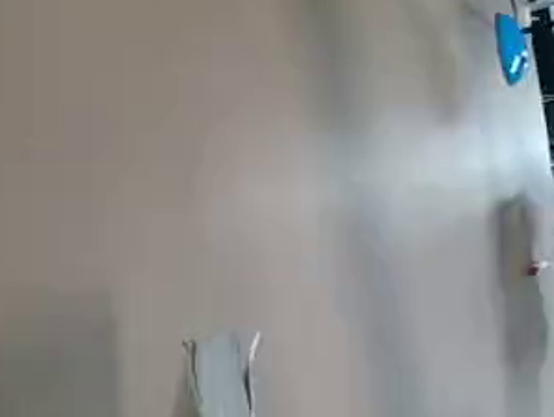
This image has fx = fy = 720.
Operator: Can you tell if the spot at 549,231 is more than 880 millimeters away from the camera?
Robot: yes
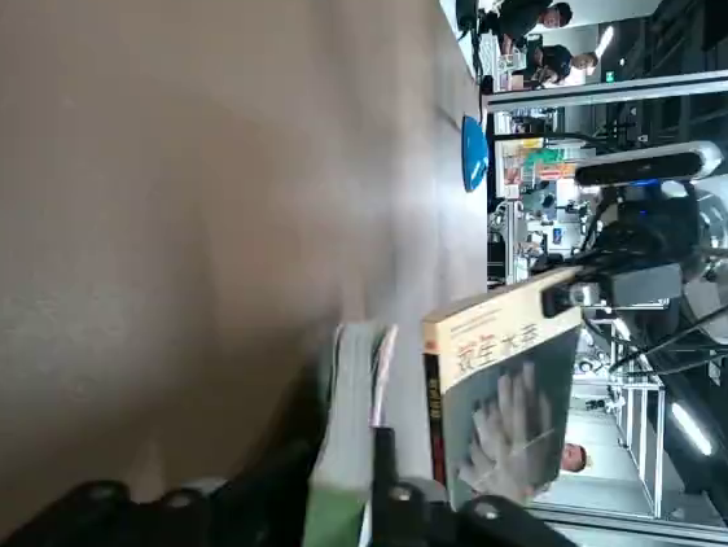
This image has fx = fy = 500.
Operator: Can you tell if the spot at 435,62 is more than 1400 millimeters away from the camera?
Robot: no
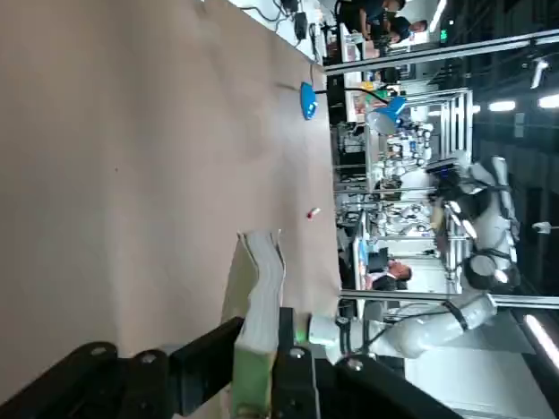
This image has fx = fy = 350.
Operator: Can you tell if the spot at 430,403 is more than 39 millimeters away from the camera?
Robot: yes
